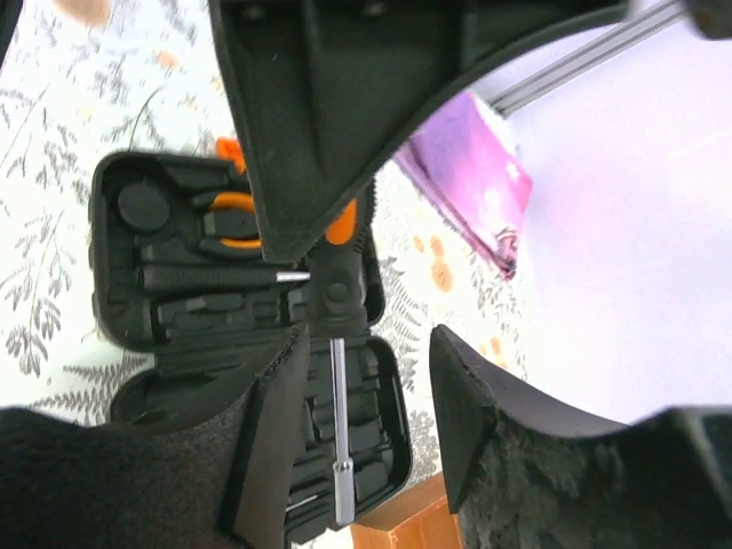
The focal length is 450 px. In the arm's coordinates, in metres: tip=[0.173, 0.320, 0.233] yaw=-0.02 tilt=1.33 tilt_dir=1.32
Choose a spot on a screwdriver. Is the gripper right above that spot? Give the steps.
Screwdriver: pixel (336, 311)
Spot straight below the gripper: (152, 392)
Gap right in the picture ≈ 0.000 m
Gap up in the picture ≈ 0.012 m
Picture right, in the arm's axes = (cos(yaw), sin(yaw)) = (cos(-0.02), sin(-0.02)) = (1.000, -0.020)
Picture up, in the arm's axes = (-sin(yaw), cos(yaw)) = (0.020, 1.000)
Move = gap right * picture right + gap up * picture up = 0.000 * (1.000, -0.020) + 0.012 * (0.020, 1.000) = (0.000, 0.012) m
Target = tip + move = (0.173, 0.320) + (0.000, 0.012) = (0.173, 0.332) m
Distance to move = sqrt(0.000^2 + 0.012^2) = 0.012 m
Lined up (within 0.02 m)? 0.012 < 0.02, so yes
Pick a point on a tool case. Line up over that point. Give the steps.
Tool case: pixel (201, 328)
Spot straight below the gripper: (152, 392)
Gap right in the picture ≈ 0.023 m
Gap up in the picture ≈ 0.046 m
Picture right, in the arm's axes = (cos(yaw), sin(yaw)) = (cos(-0.02), sin(-0.02)) = (1.000, -0.020)
Picture up, in the arm's axes = (-sin(yaw), cos(yaw)) = (0.020, 1.000)
Move = gap right * picture right + gap up * picture up = 0.023 * (1.000, -0.020) + 0.046 * (0.020, 1.000) = (0.024, 0.046) m
Target = tip + move = (0.173, 0.320) + (0.024, 0.046) = (0.197, 0.366) m
Distance to move = sqrt(0.024^2 + 0.046^2) = 0.052 m
Lined up to begin with (within 0.02 m)? 0.052 >= 0.02, so no
